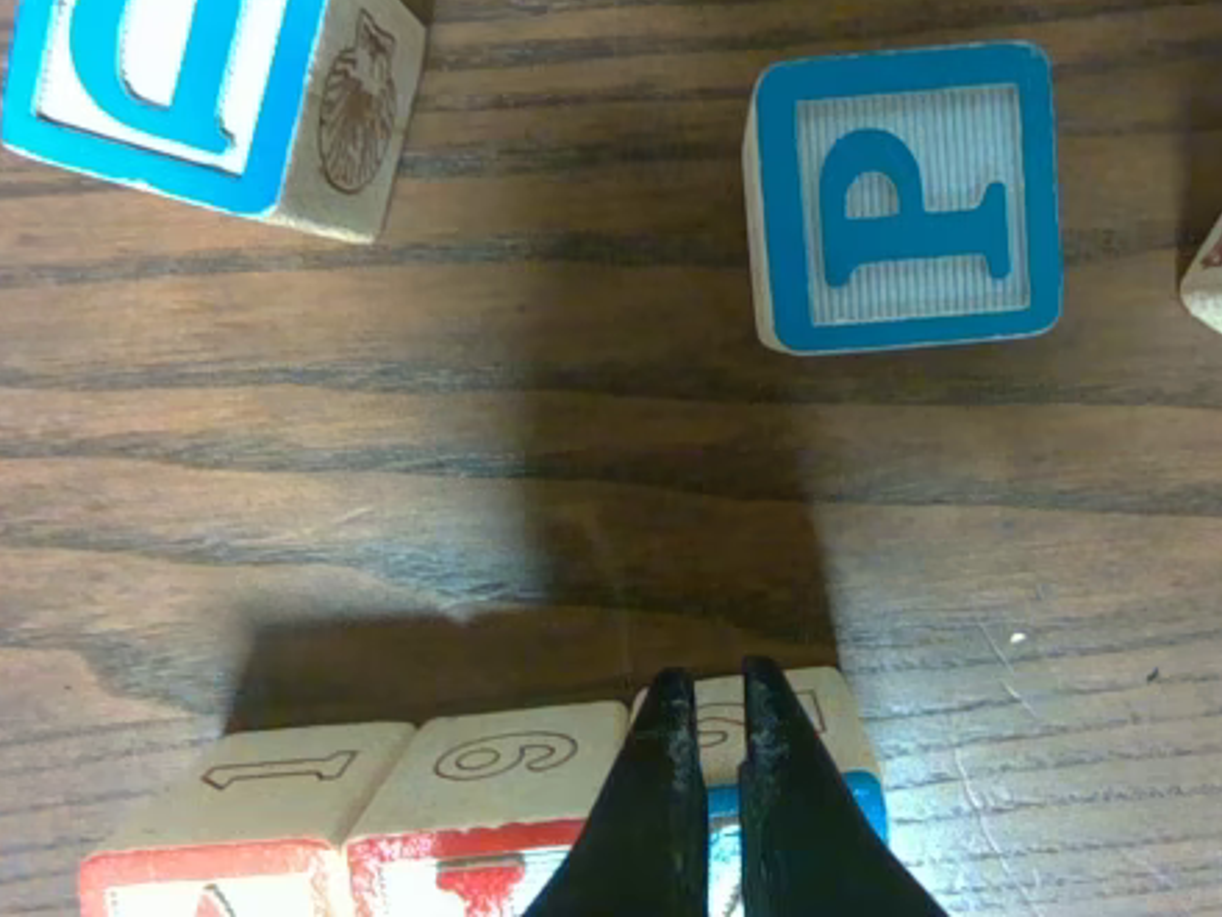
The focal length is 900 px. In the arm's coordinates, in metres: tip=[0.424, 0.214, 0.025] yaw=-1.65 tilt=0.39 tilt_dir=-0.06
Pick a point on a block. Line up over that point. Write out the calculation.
Block: at (218, 51)
Where the gripper would land: (696, 654)
Offset right in the image ≈ -0.049 m
Offset up in the image ≈ 0.071 m
Image right, in the arm's axes = (cos(yaw), sin(yaw)) = (cos(-1.65), sin(-1.65)) = (-0.079, -0.997)
Image up, in the arm's axes = (-sin(yaw), cos(yaw)) = (0.997, -0.079)
Move = offset right × image right + offset up × image up = -0.049 × (-0.079, -0.997) + 0.071 × (0.997, -0.079) = (0.075, 0.043) m
Goal = tip + move = (0.424, 0.214) + (0.075, 0.043) = (0.499, 0.257) m
Distance to move = √(0.075² + 0.043²) = 0.086 m
Lined up already (within 0.02 m)? 0.086 ≥ 0.02, so no
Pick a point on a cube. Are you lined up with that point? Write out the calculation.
Cube: at (904, 204)
Where the gripper would land: (696, 654)
Offset right in the image ≈ 0.021 m
Offset up in the image ≈ 0.057 m
Image right, in the arm's axes = (cos(yaw), sin(yaw)) = (cos(-1.65), sin(-1.65)) = (-0.079, -0.997)
Image up, in the arm's axes = (-sin(yaw), cos(yaw)) = (0.997, -0.079)
Move = offset right × image right + offset up × image up = 0.021 × (-0.079, -0.997) + 0.057 × (0.997, -0.079) = (0.055, -0.025) m
Goal = tip + move = (0.424, 0.214) + (0.055, -0.025) = (0.479, 0.189) m
Distance to move = √(0.055² + (-0.025)²) = 0.060 m
Lined up (within 0.02 m)? 0.060 ≥ 0.02, so no
